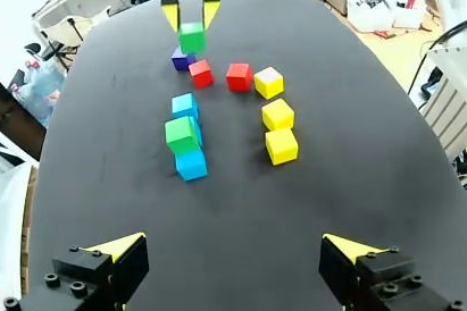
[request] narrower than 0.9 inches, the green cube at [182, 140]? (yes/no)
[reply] no
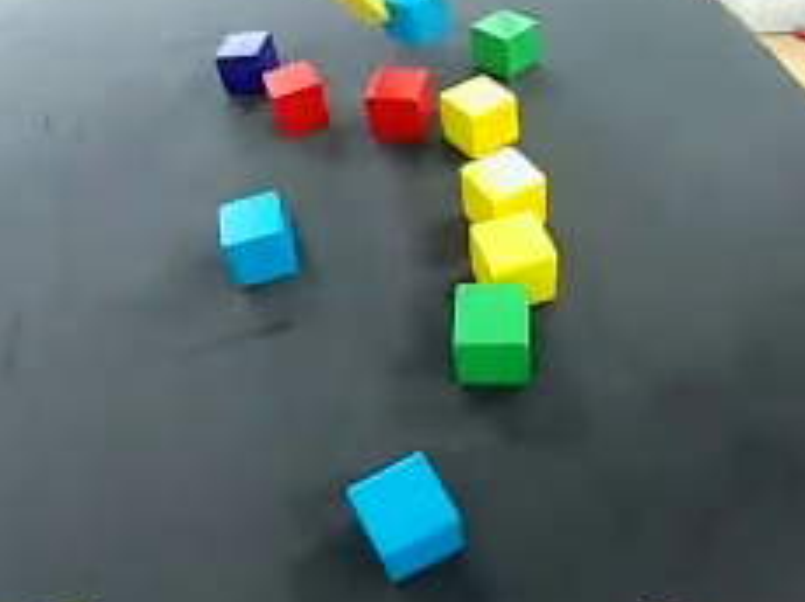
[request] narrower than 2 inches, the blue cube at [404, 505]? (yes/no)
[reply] yes
